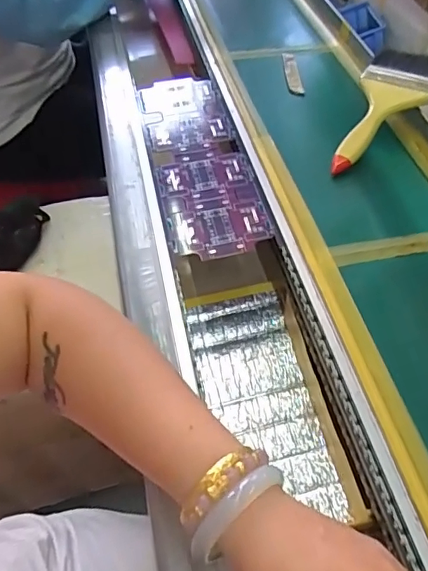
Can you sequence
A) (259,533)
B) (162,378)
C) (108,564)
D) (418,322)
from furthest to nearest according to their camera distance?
1. (108,564)
2. (418,322)
3. (162,378)
4. (259,533)

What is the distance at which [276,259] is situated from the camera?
1.838 ft

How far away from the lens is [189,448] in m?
0.291

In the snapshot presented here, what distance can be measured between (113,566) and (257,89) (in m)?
0.567

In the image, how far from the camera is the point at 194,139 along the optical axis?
0.603 m

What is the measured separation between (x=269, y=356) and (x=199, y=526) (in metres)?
0.264

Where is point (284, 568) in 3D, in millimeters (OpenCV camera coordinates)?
(36, 139, 261)

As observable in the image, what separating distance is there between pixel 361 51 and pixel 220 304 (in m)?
0.420

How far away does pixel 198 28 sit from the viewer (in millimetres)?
870

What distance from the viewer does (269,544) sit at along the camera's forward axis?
267 millimetres

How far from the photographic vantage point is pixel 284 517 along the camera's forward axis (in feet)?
0.908

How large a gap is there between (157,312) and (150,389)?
0.454 ft

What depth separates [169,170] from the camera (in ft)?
1.860

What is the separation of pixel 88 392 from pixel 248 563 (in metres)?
0.134

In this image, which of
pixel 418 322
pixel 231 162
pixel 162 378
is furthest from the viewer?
pixel 231 162

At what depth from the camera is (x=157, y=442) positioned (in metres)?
0.294

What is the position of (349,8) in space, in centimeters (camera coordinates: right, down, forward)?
(24.4, -49.8, 85.4)

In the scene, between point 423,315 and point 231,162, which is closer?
point 423,315

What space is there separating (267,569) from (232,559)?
18 mm

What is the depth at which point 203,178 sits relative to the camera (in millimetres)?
560

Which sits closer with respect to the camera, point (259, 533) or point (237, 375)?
point (259, 533)

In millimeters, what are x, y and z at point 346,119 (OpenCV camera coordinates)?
(159, -200, 581)

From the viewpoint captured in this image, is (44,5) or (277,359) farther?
(44,5)
